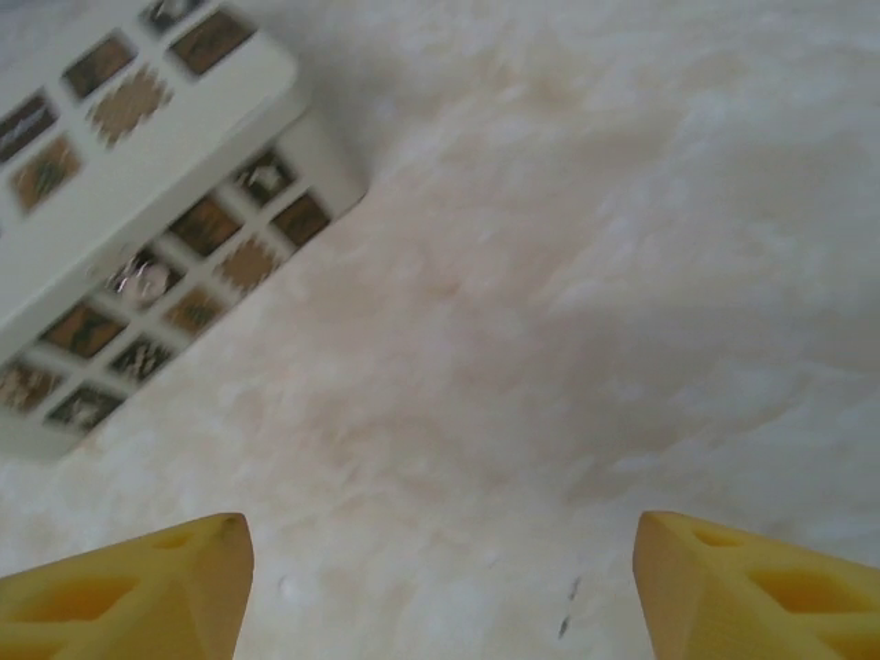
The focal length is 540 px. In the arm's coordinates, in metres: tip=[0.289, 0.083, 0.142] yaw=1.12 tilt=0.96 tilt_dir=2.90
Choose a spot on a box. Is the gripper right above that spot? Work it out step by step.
Box: at (172, 164)
Where the gripper would land: (538, 579)
Gap right in the image: about -0.131 m
Gap up in the image: about 0.161 m
Image right, in the arm's axes = (cos(yaw), sin(yaw)) = (cos(1.12), sin(1.12)) = (0.436, 0.900)
Image up, in the arm's axes = (-sin(yaw), cos(yaw)) = (-0.900, 0.436)
Move = gap right * image right + gap up * image up = -0.131 * (0.436, 0.900) + 0.161 * (-0.900, 0.436) = (-0.202, -0.048) m
New position = tip + move = (0.289, 0.083) + (-0.202, -0.048) = (0.087, 0.035) m
Length of the move = sqrt((-0.202)^2 + (-0.048)^2) = 0.208 m
Lined up (within 0.02 m)? 0.208 >= 0.02, so no
